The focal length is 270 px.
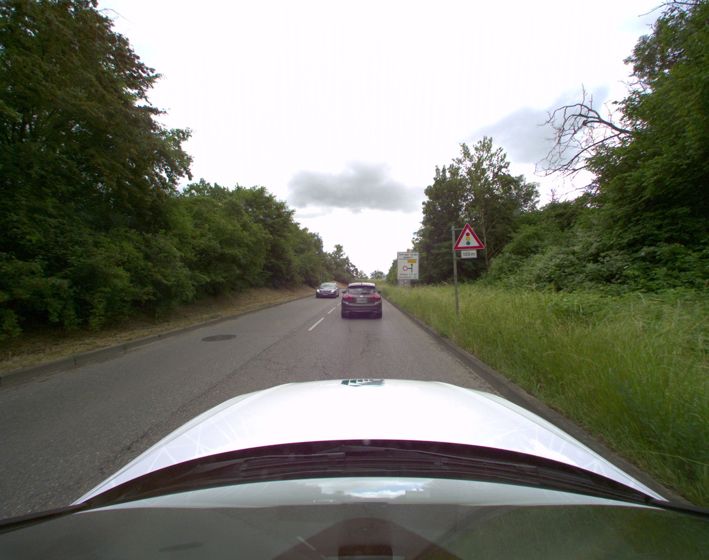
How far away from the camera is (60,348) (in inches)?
221

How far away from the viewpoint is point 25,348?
5484 mm

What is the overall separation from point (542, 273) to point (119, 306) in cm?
1612

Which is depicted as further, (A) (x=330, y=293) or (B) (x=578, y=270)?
(A) (x=330, y=293)

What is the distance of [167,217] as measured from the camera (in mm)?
9781

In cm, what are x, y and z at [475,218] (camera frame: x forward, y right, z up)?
(2809, 1230, 625)

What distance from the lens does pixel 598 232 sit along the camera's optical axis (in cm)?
1146

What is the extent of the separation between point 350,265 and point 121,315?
68229 mm

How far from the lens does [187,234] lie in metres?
10.3

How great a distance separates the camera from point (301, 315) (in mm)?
12138

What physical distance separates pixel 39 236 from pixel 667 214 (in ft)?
59.6

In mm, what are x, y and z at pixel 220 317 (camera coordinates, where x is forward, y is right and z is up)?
(10491, -5511, -1512)

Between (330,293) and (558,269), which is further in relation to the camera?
(330,293)

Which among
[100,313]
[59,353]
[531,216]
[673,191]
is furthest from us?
[531,216]

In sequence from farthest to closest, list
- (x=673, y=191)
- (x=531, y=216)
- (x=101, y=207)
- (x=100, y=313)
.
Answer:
(x=531, y=216) > (x=673, y=191) > (x=101, y=207) > (x=100, y=313)

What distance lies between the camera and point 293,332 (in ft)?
27.3

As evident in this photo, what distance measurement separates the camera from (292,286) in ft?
91.2

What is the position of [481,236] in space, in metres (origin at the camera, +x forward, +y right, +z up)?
(28.33, 13.07, 4.40)

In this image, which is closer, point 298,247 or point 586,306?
point 586,306

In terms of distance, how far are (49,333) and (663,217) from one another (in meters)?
18.5

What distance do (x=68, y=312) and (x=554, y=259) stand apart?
16882 mm

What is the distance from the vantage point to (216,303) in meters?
13.6

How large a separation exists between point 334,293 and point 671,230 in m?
20.9
